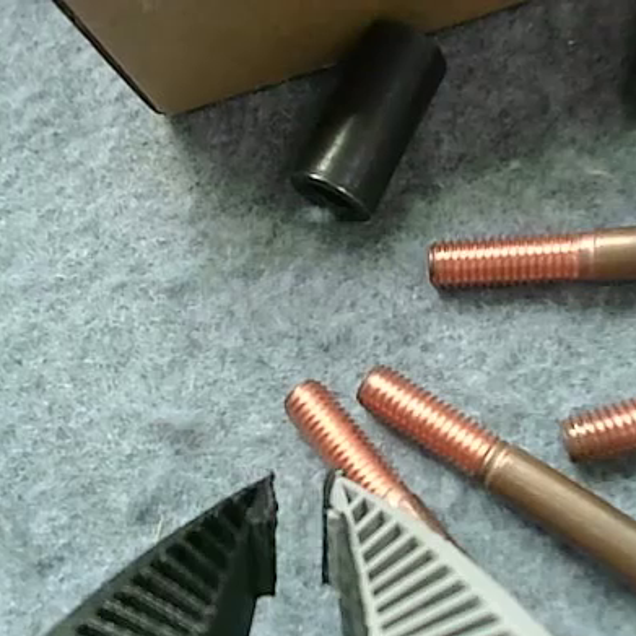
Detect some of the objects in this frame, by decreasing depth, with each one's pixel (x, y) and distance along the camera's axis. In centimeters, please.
- brown cardboard box: [179, 56], 14.4 cm
- copper flanged bolt: [314, 412], 14.1 cm
- black metal cylinder: [386, 85], 13.9 cm

